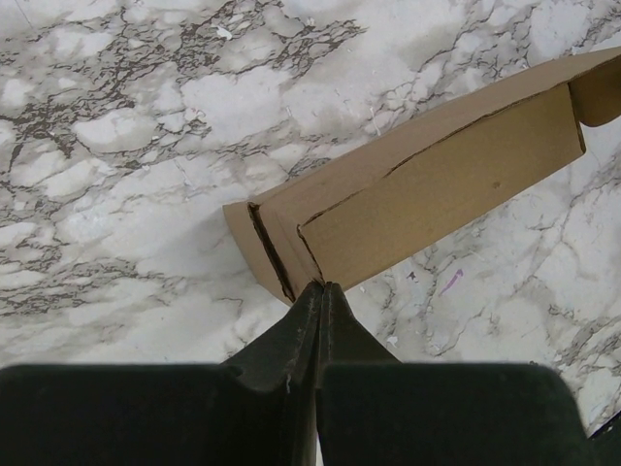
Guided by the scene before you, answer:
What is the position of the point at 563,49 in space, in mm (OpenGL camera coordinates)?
(205, 148, -324)

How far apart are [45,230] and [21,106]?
0.210 ft

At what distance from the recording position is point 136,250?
9.50 inches

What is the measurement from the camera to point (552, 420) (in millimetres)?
30

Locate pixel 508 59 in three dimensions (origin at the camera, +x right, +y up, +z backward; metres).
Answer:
(0.152, 0.133, -0.310)

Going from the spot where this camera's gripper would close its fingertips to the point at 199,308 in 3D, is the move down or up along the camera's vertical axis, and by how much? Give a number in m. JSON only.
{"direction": "down", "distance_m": 0.023}

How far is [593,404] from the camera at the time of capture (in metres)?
0.34

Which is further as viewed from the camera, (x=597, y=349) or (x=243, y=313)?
(x=597, y=349)

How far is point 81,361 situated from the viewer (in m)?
0.23

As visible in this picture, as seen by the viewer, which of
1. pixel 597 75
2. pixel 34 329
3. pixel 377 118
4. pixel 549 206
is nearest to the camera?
pixel 597 75

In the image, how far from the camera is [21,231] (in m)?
0.23

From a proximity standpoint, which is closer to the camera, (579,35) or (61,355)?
(61,355)

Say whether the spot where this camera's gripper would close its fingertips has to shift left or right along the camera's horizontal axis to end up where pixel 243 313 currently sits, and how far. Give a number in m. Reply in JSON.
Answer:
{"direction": "left", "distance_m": 0.045}

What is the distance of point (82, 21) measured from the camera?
232 millimetres

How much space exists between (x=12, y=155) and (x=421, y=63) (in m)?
0.25

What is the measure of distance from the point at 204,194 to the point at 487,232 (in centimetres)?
20.4

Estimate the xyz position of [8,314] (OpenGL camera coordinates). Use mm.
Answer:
(-154, -41, -225)

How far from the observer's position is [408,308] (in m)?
0.29

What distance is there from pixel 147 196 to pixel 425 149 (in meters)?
0.16

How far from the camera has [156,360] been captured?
0.812 feet

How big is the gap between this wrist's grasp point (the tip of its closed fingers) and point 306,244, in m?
0.02

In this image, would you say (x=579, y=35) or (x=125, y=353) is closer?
(x=125, y=353)

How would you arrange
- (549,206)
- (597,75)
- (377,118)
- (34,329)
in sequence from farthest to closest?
(549,206)
(377,118)
(34,329)
(597,75)

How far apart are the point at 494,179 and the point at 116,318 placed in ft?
0.70

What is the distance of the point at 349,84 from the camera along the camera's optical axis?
274 mm

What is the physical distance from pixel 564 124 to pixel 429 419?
0.22 m

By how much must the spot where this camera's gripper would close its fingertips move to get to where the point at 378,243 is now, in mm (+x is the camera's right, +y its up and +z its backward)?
(24, 16, -27)
